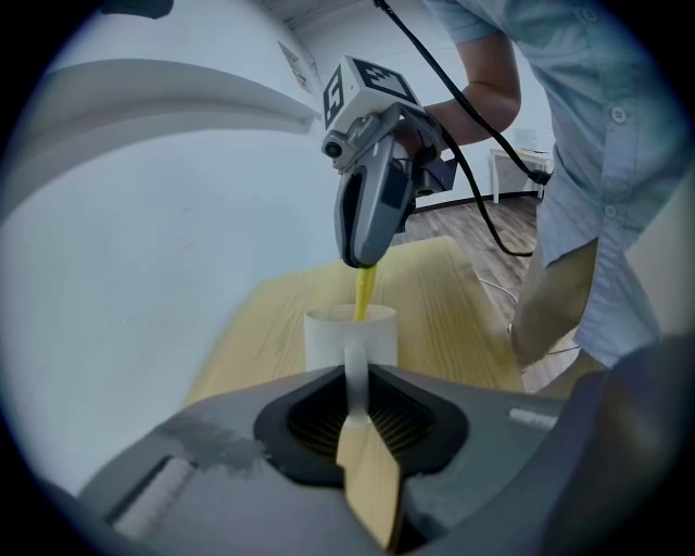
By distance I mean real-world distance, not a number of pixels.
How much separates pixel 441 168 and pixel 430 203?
2319mm

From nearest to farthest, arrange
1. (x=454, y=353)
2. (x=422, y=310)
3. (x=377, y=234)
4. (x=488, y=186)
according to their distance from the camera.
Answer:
(x=377, y=234) < (x=454, y=353) < (x=422, y=310) < (x=488, y=186)

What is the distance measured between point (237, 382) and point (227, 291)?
30.2 cm

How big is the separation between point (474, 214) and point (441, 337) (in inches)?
84.56

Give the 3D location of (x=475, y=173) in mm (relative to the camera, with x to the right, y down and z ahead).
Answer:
(1627, -1400, 1604)

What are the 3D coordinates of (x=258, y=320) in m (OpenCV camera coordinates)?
(-0.225, 0.100, 0.369)

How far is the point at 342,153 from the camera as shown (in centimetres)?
14.0

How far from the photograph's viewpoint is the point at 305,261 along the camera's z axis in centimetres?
88.4

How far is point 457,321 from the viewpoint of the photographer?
0.189 meters

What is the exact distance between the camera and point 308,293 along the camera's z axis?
1.232 feet

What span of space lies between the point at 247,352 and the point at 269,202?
638 millimetres

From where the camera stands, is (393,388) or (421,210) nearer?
(393,388)

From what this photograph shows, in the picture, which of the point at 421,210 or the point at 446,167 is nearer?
the point at 446,167

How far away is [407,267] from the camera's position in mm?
309

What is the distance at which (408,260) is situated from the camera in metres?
0.327

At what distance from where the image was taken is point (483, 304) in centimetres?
18.7

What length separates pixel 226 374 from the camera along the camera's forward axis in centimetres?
26.4
